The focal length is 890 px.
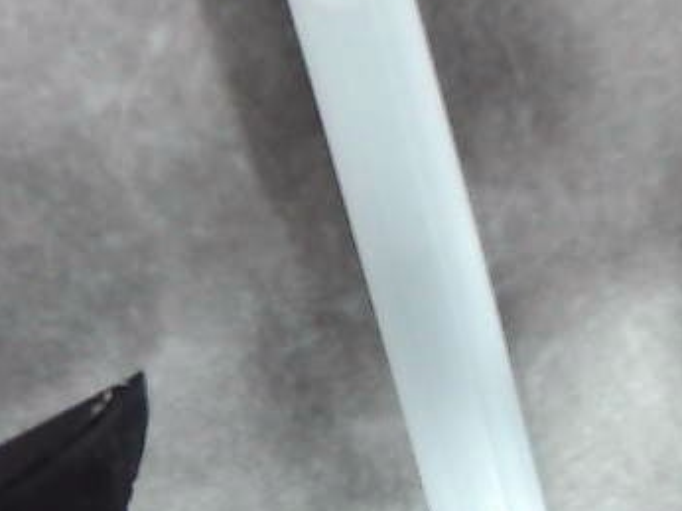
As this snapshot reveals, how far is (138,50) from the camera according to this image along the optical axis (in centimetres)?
15.4

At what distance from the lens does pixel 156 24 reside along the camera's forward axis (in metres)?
0.15

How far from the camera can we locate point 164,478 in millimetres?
155

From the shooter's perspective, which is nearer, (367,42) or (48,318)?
(367,42)

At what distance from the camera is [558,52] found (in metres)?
0.15

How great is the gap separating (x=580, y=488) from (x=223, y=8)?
101mm

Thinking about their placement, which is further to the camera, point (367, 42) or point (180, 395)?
point (180, 395)

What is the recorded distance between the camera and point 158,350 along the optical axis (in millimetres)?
154

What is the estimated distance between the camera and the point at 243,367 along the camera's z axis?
153 millimetres

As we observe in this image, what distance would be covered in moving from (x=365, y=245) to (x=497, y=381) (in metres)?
0.03

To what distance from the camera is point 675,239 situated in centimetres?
14.7

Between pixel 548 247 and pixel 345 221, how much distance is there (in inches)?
1.37

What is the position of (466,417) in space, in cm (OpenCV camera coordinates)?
(1.9, 2.5, 13.6)

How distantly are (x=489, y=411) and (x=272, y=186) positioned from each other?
0.05 meters

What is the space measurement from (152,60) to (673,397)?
10.5 cm

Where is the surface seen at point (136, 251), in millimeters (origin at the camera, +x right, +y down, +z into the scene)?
(-34, -1, 155)

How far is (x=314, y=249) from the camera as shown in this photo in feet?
0.50

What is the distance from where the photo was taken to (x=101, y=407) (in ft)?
0.40

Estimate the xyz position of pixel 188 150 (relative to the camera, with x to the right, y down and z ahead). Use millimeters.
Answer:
(-25, -18, 154)
